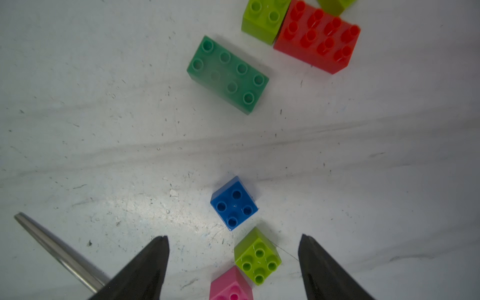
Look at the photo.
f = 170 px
The red brick at x=318, y=36 is where the pink brick at x=230, y=285 has to end up. Which way does it move, left or right?
A. right B. left
Answer: A
The red brick at x=318, y=36 is fixed in place; which horizontal direction should the blue square brick at x=234, y=204 be shifted to reach it?
A. right B. left
Answer: A
To bring the dark green brick at x=226, y=74 to the red brick at x=318, y=36, is the motion to the right or to the left in the image?
A. right B. left
Answer: A
Determine whether the gripper fingers lie to the left or right of the lime square brick at x=256, y=256 in image coordinates.
A. right B. left
Answer: B
On screen, must the red brick at x=318, y=36 move down or up to reach the blue square brick at x=234, y=204?
A. down B. up
Answer: A
In the displayed image, does the lime square brick at x=256, y=256 lie down or up relative to the blue square brick at x=234, y=204?
A. up B. down
Answer: B
